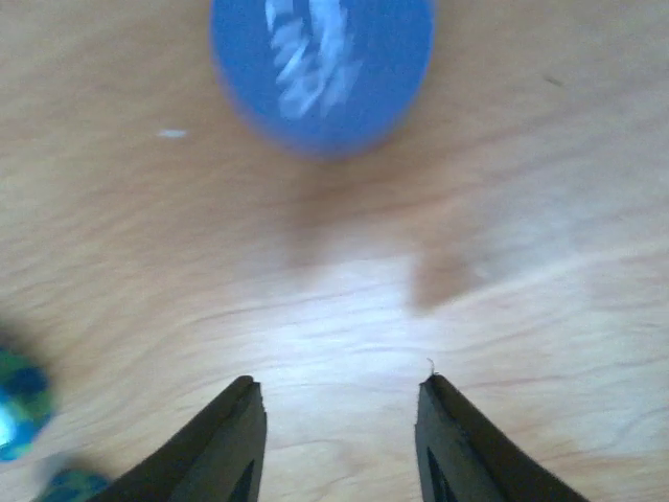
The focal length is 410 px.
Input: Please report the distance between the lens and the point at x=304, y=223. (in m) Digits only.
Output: 0.108
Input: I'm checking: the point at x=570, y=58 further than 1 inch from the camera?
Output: yep
